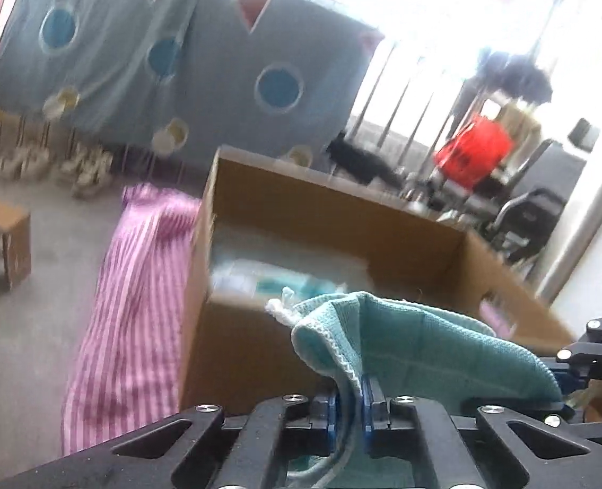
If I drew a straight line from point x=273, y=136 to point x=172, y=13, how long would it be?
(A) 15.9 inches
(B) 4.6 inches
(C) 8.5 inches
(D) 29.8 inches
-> (D) 29.8 inches
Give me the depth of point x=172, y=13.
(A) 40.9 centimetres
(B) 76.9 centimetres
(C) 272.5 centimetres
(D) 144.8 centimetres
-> (D) 144.8 centimetres
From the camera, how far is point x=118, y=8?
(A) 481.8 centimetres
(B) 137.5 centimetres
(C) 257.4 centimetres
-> (B) 137.5 centimetres
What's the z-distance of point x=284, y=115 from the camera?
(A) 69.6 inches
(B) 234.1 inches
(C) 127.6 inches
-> (A) 69.6 inches
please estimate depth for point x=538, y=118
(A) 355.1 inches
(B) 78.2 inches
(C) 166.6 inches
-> (B) 78.2 inches
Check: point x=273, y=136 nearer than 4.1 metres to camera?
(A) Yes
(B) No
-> (A) Yes
